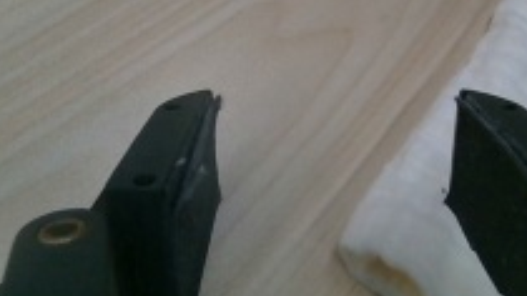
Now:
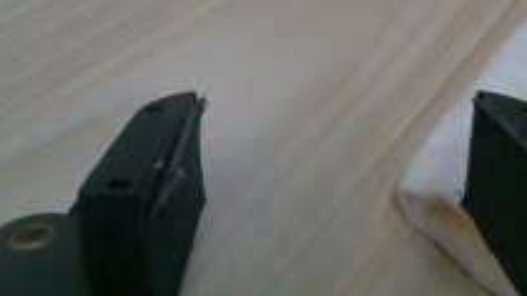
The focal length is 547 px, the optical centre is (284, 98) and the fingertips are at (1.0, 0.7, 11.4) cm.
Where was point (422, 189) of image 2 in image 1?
[359, 247]
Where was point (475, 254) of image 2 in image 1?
out of view
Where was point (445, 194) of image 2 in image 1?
[380, 251]
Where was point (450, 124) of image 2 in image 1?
[391, 173]
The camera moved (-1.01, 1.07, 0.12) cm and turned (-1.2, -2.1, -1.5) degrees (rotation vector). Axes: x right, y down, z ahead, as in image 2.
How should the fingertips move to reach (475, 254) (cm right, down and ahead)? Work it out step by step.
In image 1: out of view, so can't triangulate
Depth ~ 12.6 cm
Right of the camera = (x - centre x) * depth / focal length = (475 - 284) * 12.6 / 547 = 4.4 cm
Down from the camera = (y - centre y) * depth / focal length = (254 - 98) * 12.6 / 547 = 3.6 cm
Offset = (right, down, depth) - fingertips = (4.4, 3.6, 12.6) - (1.0, 0.7, 11.4) = (3.4, 2.9, 1.2) cm
Is that point where the fingertips would close? no
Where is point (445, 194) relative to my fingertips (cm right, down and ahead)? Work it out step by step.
In image 1: (380, 251)
Lens distortion: small
Corrected for the turn = (380, 251) rotated by (1.2, 2.1, 1.5) degrees = (396, 242)
Disparity in x = 396 - 445 = -49 px
Pixels from centre = 396 - 284 = 112 px
Depth = (focal length * move right - pixels from centre * move ahead) / disparity = (547 * (-1.01) - 112 * 0.12) / (-49) = (-552.47 - 13.44) / (-49) = -565.91 / (-49) = 11.5 cm
Right of the camera = (x - centre x) * depth / focal length = (445 - 284) * 11.5 / 547 = 3.4 cm
Down from the camera = (y - centre y) * depth / focal length = (194 - 98) * 11.5 / 547 = 2.0 cm
Offset = (right, down, depth) - fingertips = (3.4, 2.0, 11.5) - (1.0, 0.7, 11.4) = (2.4, 1.3, 0.1) cm
Is that point where the fingertips would close? maybe
